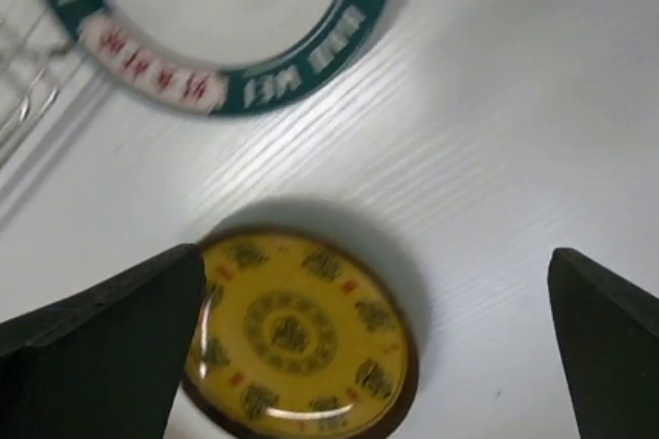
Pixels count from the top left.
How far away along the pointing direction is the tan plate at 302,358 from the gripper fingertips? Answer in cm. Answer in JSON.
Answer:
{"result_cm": 6.5}
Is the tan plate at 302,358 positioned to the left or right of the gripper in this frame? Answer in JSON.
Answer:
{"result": "left"}
